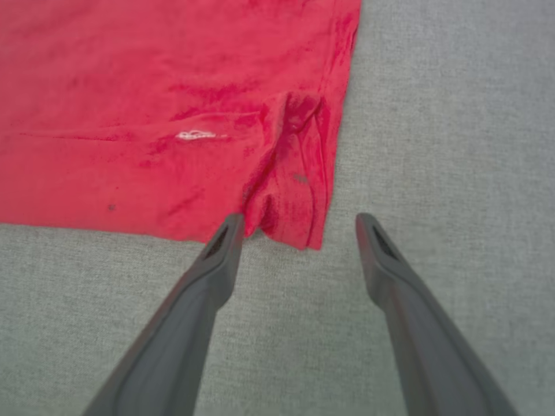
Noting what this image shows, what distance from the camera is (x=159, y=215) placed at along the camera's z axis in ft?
0.494

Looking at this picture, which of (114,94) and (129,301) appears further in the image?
(114,94)

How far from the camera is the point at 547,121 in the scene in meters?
0.158

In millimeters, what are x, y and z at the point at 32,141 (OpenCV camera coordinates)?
(-152, -41, 179)

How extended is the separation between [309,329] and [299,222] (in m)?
0.055

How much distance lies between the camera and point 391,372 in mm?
136

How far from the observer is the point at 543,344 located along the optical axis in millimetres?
131

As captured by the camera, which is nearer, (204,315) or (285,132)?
(204,315)

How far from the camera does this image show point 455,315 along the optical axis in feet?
0.450

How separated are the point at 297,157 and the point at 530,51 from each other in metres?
0.179

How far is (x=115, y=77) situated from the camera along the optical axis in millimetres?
186

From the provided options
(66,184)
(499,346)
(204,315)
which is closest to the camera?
(204,315)

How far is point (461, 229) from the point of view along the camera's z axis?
0.146m

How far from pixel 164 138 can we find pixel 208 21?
99 millimetres

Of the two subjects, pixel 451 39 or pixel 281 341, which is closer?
pixel 281 341

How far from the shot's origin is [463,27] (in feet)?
0.589

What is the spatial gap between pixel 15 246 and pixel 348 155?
0.200 m

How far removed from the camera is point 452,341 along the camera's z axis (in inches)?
2.39

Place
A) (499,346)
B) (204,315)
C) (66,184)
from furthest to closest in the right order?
1. (66,184)
2. (499,346)
3. (204,315)

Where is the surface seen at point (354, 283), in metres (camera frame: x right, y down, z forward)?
(0.040, 0.039, 0.145)

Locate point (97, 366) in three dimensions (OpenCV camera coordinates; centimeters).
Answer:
(-9.5, 8.4, 15.2)

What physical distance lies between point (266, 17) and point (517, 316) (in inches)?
9.20

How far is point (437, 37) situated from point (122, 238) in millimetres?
233
